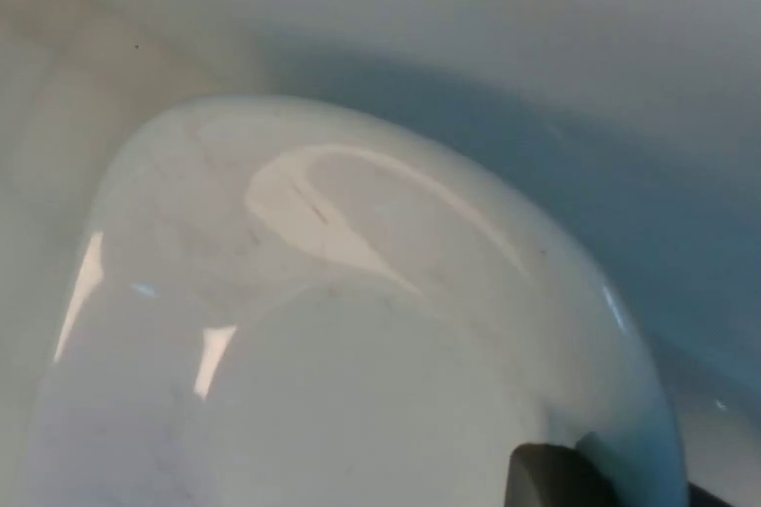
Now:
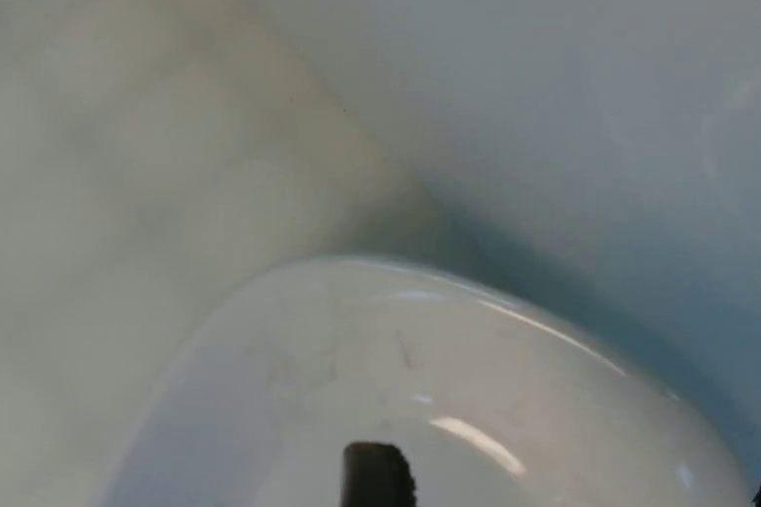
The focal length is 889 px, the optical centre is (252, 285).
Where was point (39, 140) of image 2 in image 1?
[39, 244]
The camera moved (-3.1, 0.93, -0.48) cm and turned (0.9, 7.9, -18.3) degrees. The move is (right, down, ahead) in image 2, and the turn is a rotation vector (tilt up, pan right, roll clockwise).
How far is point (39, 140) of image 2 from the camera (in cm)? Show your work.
In image 1: (39, 244)
Lens distortion: small
Corrected for the turn = (39, 244) rotated by (-0.9, -7.9, 18.3) degrees = (-71, 169)
Shift in x = -71 - 39 = -110 px
Pixels from centre = -71 - 252 = -323 px
Depth = (focal length * move right - pixels from centre * move ahead) / shift = (889 * (-3.1) - (-323) * (-0.48)) / (-110) = (-2755.9 - 155.04) / (-110) = -2910.94 / (-110) = 26.5 cm
